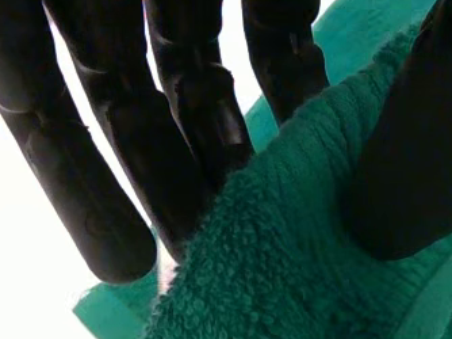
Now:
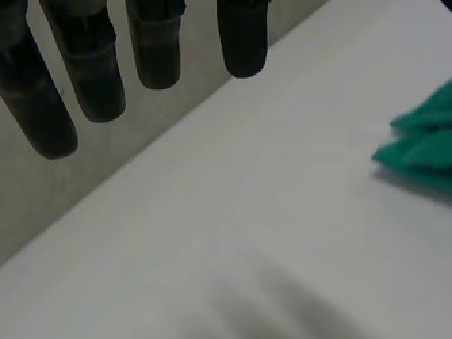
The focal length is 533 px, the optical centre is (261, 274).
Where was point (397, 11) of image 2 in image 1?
out of view
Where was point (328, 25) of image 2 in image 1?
out of view
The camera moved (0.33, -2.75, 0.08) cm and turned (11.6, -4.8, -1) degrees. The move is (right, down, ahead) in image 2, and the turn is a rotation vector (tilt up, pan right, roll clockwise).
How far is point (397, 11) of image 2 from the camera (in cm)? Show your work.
Match in image 1: out of view, so can't triangulate
Depth by eye ≈ 54.6 cm
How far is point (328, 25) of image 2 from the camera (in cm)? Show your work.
Match in image 1: out of view, so can't triangulate
Depth by eye ≈ 62.2 cm
